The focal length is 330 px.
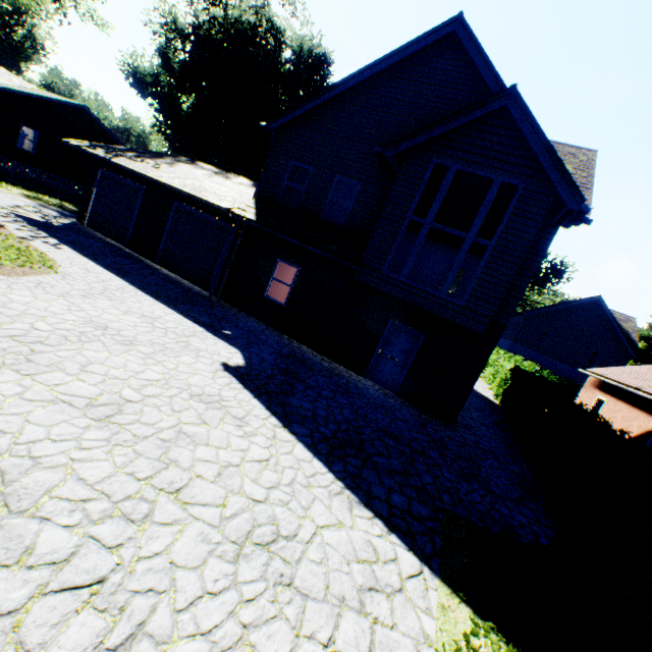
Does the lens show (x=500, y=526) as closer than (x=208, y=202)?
Yes

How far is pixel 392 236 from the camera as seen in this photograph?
9.79 m

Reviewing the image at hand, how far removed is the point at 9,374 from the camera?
4.43m

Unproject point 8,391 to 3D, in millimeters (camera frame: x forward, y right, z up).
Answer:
(4133, -4023, -833)

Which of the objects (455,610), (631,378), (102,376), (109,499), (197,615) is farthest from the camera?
(631,378)

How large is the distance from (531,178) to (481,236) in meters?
10.3

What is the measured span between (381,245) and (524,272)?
421 cm

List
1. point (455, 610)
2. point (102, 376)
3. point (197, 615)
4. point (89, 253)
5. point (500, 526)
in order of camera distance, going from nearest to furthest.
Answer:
point (197, 615) → point (455, 610) → point (102, 376) → point (500, 526) → point (89, 253)

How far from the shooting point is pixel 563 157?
12141mm

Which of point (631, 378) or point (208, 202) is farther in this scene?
point (631, 378)

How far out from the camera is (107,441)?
4031mm

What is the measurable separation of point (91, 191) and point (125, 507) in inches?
734

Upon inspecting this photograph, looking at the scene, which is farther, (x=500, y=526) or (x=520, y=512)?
(x=520, y=512)

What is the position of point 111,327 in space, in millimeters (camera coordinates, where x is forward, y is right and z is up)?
(7031, -4625, -33)

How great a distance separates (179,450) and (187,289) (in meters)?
9.72

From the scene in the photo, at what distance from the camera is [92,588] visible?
258cm

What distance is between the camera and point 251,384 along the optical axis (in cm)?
721

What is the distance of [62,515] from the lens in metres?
2.99

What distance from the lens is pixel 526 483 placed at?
8.34m

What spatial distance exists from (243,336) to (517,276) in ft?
27.6

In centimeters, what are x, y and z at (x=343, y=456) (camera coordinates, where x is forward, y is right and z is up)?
(595, 33, -239)

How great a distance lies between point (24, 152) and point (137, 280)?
71.3 feet

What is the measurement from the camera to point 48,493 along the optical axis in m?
3.13
